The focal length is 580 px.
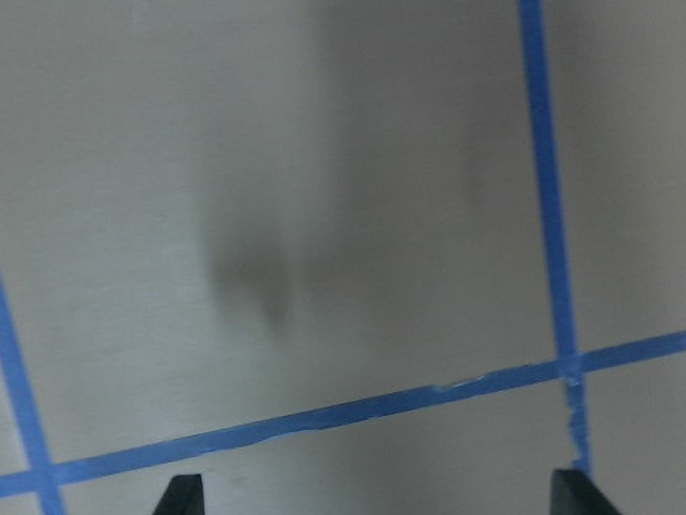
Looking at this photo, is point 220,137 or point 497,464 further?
point 497,464

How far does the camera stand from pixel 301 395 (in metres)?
0.26

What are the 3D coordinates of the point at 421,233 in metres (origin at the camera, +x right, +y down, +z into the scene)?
(0.034, -0.010, 0.256)

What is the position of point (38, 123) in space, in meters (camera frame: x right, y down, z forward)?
(-0.122, -0.054, 0.232)

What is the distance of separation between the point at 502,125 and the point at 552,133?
0.02 metres

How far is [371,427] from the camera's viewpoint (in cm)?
26.4

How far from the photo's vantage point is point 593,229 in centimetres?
26.5

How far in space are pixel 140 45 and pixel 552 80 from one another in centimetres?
17.3

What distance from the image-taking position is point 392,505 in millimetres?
270

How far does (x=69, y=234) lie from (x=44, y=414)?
79 mm

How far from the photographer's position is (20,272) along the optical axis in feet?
0.78

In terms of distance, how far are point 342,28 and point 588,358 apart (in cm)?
18.5

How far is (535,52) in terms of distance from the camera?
9.93 inches

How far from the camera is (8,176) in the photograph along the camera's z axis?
0.23 m

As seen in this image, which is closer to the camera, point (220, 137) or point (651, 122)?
point (220, 137)

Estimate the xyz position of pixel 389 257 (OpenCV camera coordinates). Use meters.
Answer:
(0.021, 0.000, 0.255)

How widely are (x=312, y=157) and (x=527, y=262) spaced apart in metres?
0.11

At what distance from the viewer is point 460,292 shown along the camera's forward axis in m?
0.26

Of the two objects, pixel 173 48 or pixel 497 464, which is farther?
pixel 497 464

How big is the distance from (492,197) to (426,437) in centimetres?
11.4

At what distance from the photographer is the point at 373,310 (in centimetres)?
25.7
